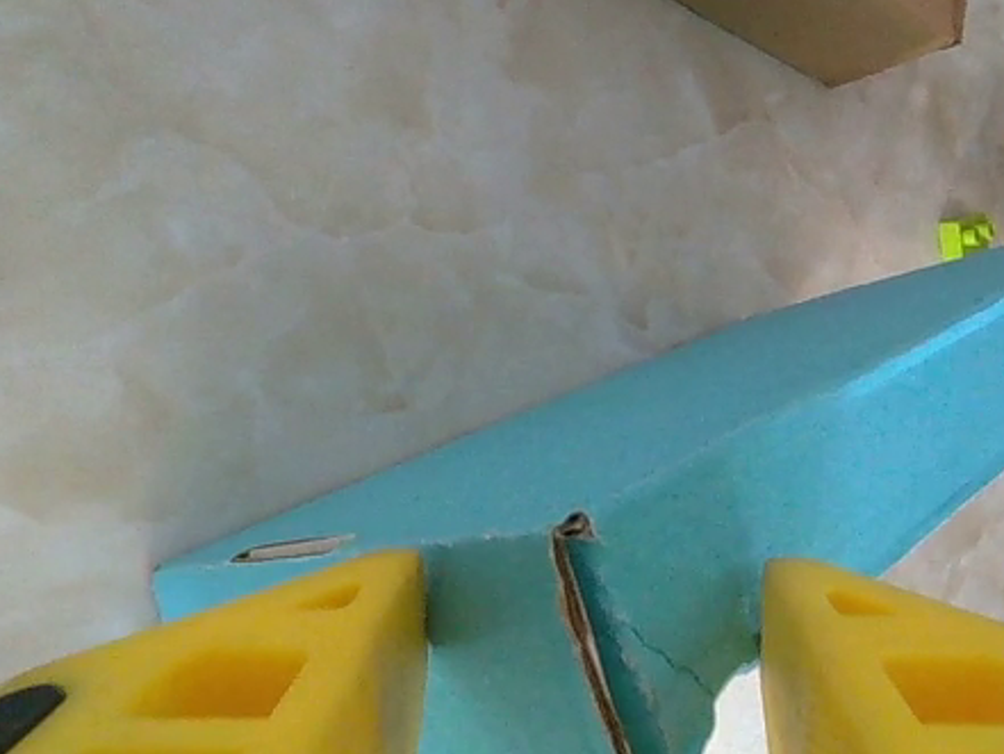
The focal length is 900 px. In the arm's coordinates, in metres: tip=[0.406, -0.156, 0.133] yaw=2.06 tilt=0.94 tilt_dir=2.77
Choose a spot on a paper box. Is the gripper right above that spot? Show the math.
Paper box: pixel (597, 534)
Spot straight below the gripper: (593, 601)
Gap right in the image: about -0.009 m
Gap up in the image: about 0.009 m
Image right, in the arm's axes = (cos(yaw), sin(yaw)) = (cos(2.06), sin(2.06)) = (-0.470, 0.883)
Image up, in the arm's axes = (-sin(yaw), cos(yaw)) = (-0.883, -0.470)
Move = gap right * image right + gap up * image up = -0.009 * (-0.470, 0.883) + 0.009 * (-0.883, -0.470) = (-0.004, -0.012) m
New position = tip + move = (0.406, -0.156) + (-0.004, -0.012) = (0.402, -0.168) m
Distance to move = sqrt((-0.004)^2 + (-0.012)^2) = 0.013 m
Lined up (within 0.02 m)? 0.013 < 0.02, so yes
